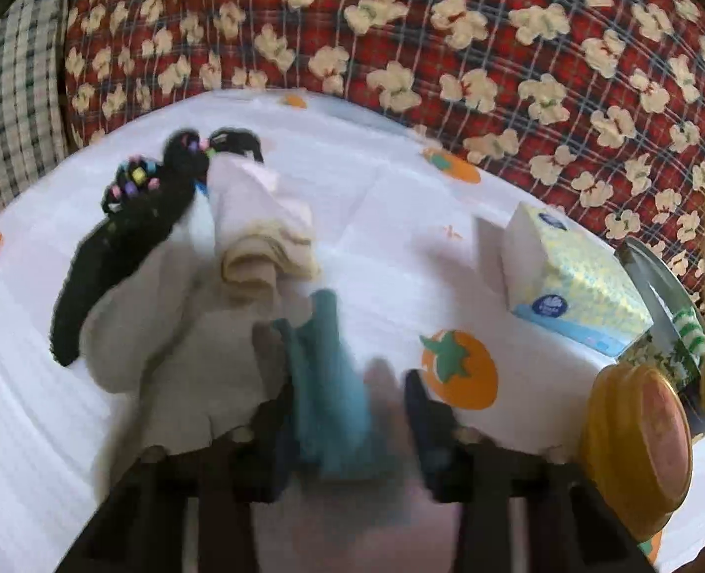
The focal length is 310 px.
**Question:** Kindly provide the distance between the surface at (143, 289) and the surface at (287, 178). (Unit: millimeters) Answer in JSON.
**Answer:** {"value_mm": 197}

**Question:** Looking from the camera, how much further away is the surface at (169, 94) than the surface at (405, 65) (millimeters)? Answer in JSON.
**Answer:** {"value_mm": 118}

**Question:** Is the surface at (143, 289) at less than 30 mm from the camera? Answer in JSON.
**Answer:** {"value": false}

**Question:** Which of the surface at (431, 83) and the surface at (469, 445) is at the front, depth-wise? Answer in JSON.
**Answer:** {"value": "surface at (469, 445)"}

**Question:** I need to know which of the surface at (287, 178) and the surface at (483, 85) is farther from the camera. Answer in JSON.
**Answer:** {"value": "surface at (483, 85)"}

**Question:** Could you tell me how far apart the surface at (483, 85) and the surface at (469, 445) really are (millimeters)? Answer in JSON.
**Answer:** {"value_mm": 402}

